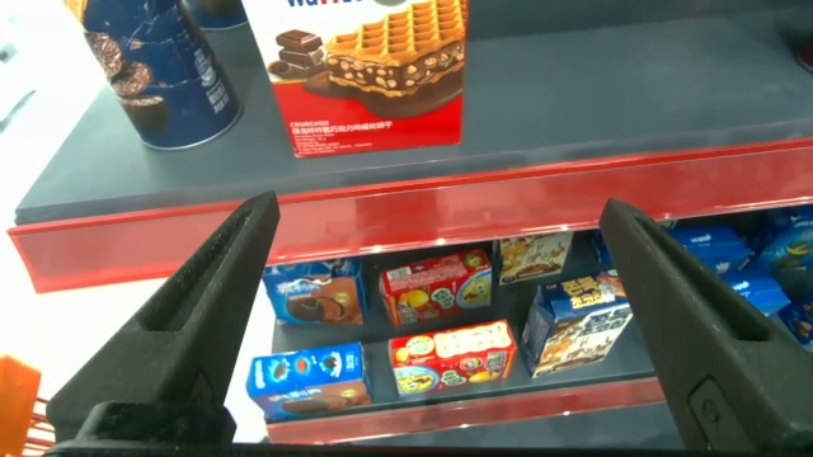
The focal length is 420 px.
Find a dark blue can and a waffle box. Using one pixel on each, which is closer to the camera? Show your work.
Dark blue can: at (165, 74), depth: about 22.1 cm
Waffle box: at (365, 56), depth: about 19.2 cm
Depths: 19.2 < 22.1
Answer: waffle box
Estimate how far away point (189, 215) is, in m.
0.224
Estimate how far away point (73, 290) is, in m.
0.237
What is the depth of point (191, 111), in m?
0.239
